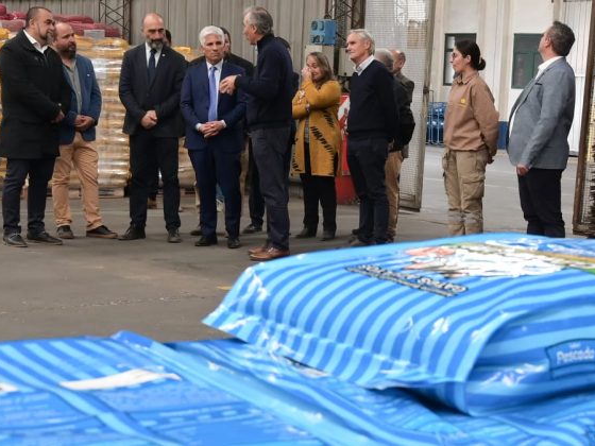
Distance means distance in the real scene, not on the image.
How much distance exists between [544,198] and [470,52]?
54.4 inches

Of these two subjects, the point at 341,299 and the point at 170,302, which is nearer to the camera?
the point at 341,299

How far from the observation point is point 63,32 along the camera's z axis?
32.5 feet

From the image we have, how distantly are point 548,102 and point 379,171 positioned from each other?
6.13 ft

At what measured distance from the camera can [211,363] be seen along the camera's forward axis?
3298 millimetres

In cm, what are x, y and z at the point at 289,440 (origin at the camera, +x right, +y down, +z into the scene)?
(-2, 51, 261)

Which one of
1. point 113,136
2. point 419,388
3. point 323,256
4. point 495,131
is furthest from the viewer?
point 113,136

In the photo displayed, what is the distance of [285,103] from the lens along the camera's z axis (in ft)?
29.6

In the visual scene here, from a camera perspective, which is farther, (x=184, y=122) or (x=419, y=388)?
(x=184, y=122)

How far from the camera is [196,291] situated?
7.68 m

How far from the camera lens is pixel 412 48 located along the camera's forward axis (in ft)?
42.6

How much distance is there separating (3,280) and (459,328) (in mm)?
5517

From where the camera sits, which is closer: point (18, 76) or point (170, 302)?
point (170, 302)

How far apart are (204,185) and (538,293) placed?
22.6ft

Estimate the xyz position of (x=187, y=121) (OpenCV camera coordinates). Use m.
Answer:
(-0.94, -0.87, 9.55)

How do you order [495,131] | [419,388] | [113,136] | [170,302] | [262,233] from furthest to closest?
[113,136]
[262,233]
[495,131]
[170,302]
[419,388]

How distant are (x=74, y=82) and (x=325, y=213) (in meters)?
2.60

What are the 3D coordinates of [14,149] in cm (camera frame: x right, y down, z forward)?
(-237, -62, 940)

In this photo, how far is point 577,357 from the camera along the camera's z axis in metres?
3.08

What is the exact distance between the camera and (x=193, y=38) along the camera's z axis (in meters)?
17.4

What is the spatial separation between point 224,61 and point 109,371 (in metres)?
6.98

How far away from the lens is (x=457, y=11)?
32.1 meters

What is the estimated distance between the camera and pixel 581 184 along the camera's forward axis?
10.9m
